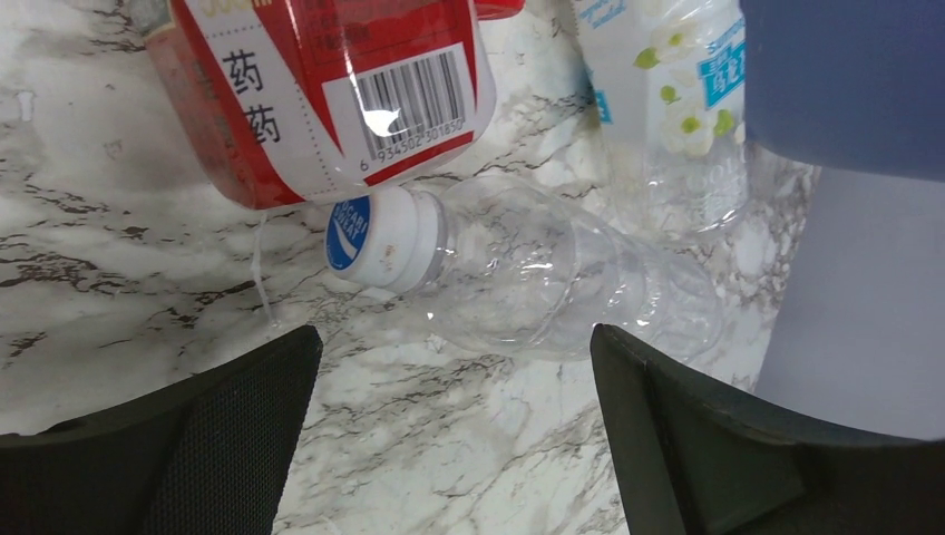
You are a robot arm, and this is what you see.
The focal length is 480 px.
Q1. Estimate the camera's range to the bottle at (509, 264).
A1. 22.6 cm

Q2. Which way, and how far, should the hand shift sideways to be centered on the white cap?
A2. Left by 1.7 cm

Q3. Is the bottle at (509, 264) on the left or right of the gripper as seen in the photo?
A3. Right

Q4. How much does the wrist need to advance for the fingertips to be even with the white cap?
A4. 0.8 cm

